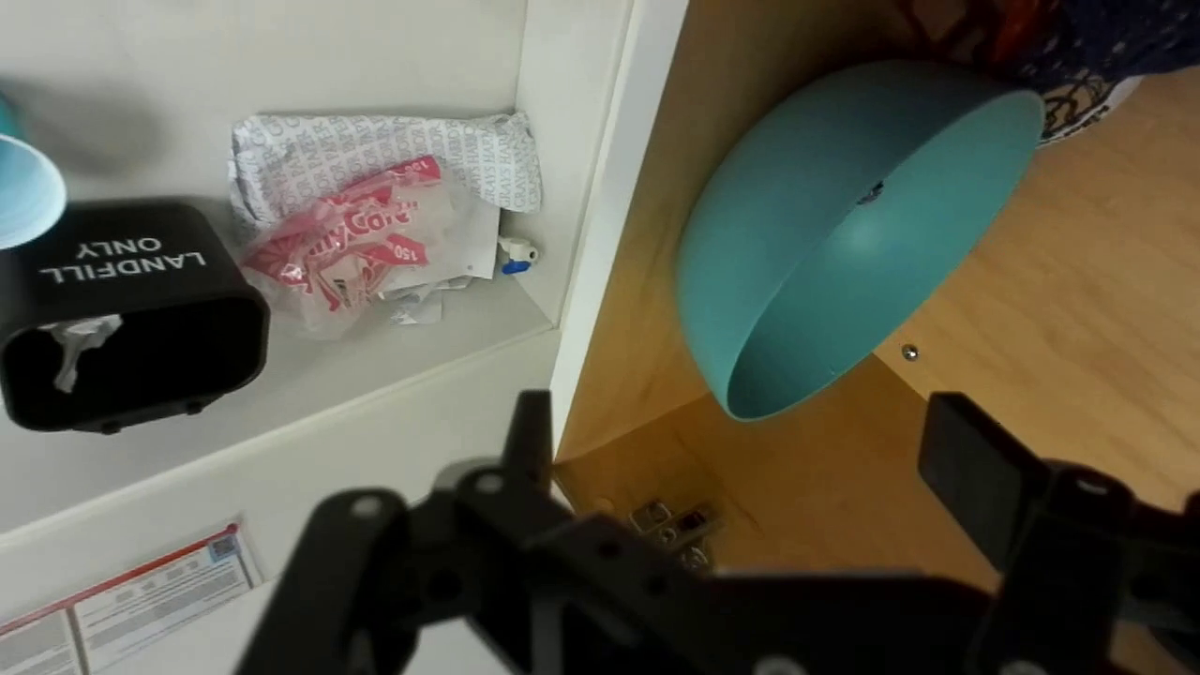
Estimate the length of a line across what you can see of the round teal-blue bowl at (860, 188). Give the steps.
Actual span ≈ 14.0 cm
Edge pixels: (697, 363), (971, 74)
Apparent span = √((971 − 697)² + (363 − 74)²) = 398 px
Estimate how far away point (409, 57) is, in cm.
73.0
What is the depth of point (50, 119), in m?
0.57
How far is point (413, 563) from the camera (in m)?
0.11
